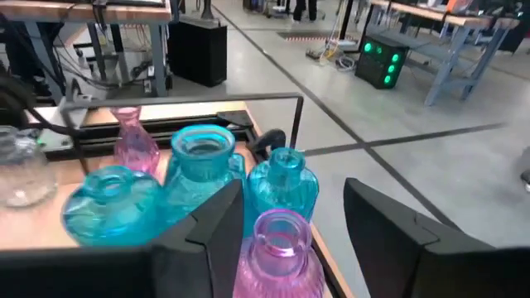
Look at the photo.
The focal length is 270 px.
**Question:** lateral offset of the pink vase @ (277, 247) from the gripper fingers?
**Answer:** Left by 0.003 m.

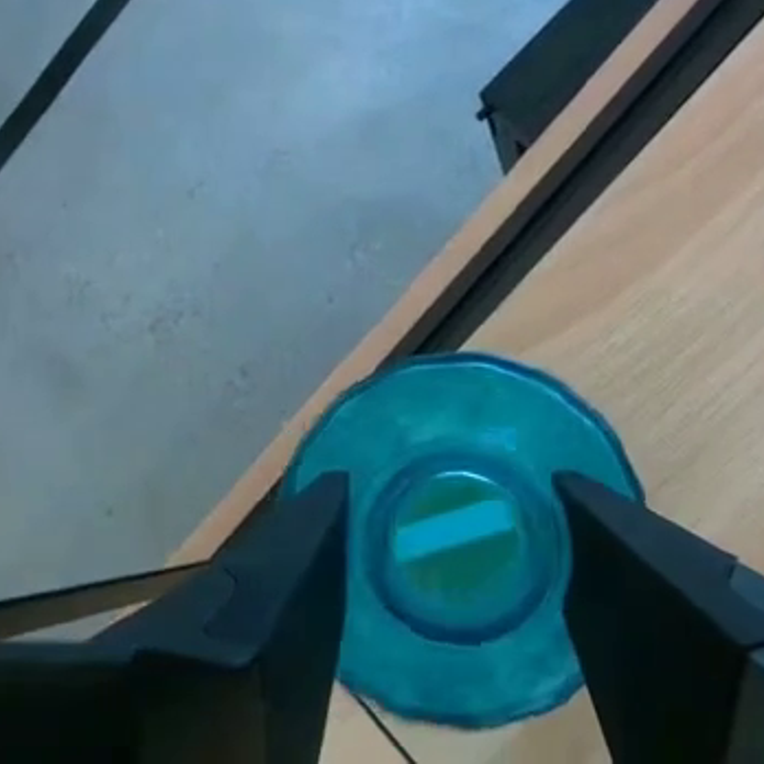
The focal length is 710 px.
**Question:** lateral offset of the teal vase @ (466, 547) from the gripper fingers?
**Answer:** Right by 0.002 m.

